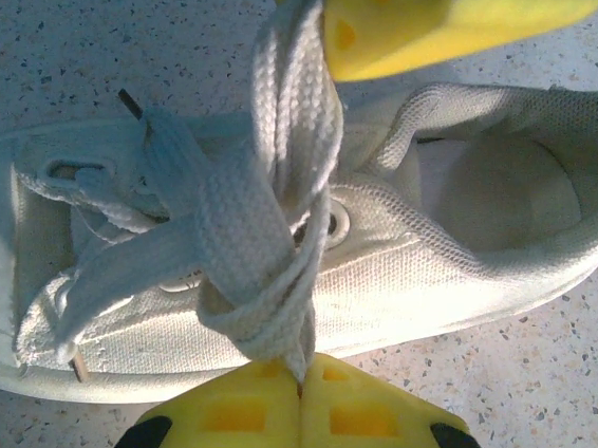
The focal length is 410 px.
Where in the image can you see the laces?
(273, 227)

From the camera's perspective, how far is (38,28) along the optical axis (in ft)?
0.616

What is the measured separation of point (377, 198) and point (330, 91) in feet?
0.099

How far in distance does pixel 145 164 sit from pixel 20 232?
4.4 centimetres

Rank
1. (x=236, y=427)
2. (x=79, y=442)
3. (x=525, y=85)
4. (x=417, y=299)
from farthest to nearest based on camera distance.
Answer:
(x=525, y=85)
(x=79, y=442)
(x=417, y=299)
(x=236, y=427)

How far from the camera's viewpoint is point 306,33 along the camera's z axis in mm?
69

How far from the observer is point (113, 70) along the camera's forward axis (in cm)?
18.6

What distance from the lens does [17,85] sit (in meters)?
0.180

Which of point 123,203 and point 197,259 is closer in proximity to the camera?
point 197,259

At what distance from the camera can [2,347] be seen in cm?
11.7

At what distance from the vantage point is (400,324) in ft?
0.381

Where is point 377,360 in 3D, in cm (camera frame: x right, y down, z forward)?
(3.2, 5.6, 16.7)

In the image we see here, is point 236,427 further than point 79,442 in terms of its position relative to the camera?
No

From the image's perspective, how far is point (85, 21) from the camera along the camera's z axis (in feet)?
0.626

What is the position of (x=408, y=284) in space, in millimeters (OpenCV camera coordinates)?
(26, 15, 99)

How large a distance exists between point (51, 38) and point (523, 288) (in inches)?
8.53

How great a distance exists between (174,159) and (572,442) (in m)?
0.189

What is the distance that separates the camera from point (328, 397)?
0.070 m
